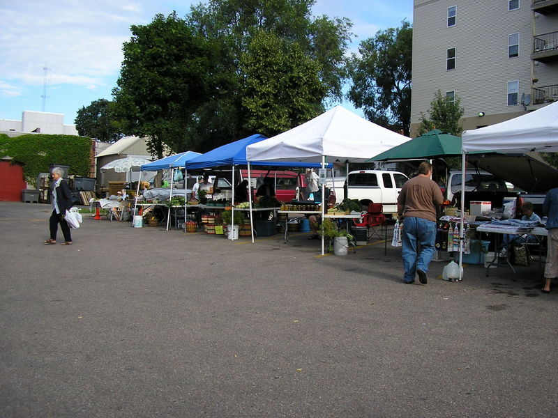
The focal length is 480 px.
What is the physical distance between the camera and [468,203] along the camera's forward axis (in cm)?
1097

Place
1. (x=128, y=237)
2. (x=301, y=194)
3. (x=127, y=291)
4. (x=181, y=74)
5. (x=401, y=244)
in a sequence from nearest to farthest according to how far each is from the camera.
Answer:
(x=127, y=291) < (x=401, y=244) < (x=128, y=237) < (x=301, y=194) < (x=181, y=74)

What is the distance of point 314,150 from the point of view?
1045 centimetres

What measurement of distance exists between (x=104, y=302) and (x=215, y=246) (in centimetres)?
564

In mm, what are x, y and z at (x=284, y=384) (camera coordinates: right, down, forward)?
(47, 1384, 3750)

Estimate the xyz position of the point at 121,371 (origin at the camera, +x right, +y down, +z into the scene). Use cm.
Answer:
(-132, 137, 401)

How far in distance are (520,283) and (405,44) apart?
33735 mm

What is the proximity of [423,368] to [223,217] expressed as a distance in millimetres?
10000

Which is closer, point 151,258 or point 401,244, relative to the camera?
point 401,244

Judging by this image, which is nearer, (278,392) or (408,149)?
(278,392)

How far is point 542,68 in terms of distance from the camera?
87.0 ft

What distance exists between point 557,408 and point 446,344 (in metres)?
1.35

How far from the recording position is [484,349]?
4.52 m

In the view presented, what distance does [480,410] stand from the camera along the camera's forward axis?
3.32m

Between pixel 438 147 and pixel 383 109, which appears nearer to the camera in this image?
pixel 438 147

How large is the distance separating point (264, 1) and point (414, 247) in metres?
27.3

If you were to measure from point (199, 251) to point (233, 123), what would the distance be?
66.8ft

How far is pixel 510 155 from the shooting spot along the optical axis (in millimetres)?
10461

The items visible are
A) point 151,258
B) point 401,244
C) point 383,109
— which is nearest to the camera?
point 401,244

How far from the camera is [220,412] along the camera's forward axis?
3311mm

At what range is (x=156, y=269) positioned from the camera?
8688 millimetres

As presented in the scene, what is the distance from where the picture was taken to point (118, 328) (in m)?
5.20

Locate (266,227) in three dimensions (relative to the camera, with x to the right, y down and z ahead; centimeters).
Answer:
(-38, 54, 1400)
